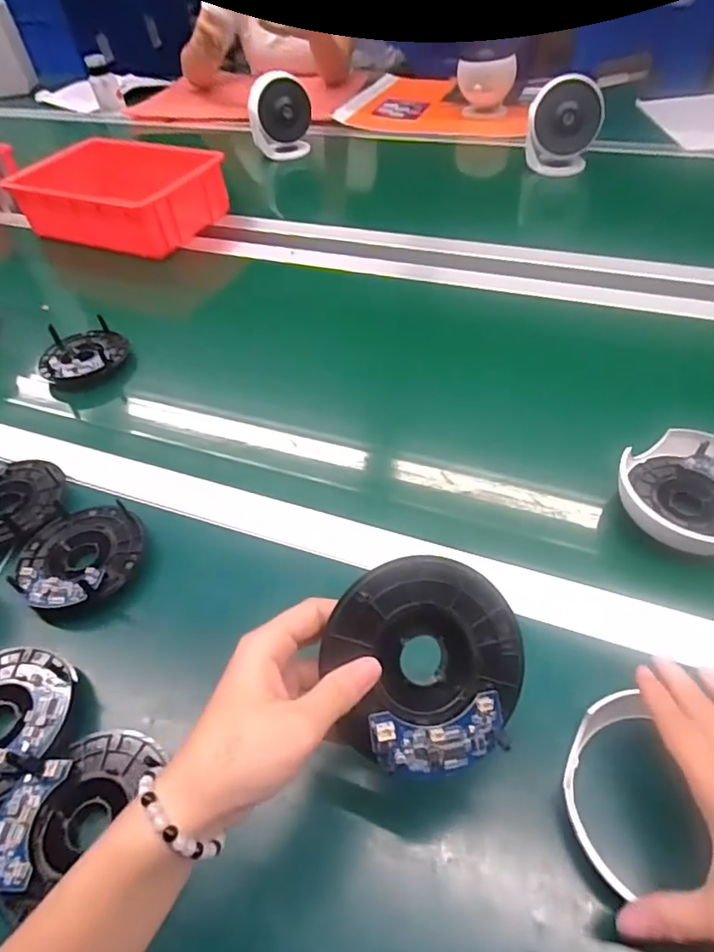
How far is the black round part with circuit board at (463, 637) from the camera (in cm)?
28.4
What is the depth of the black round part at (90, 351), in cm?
66.2
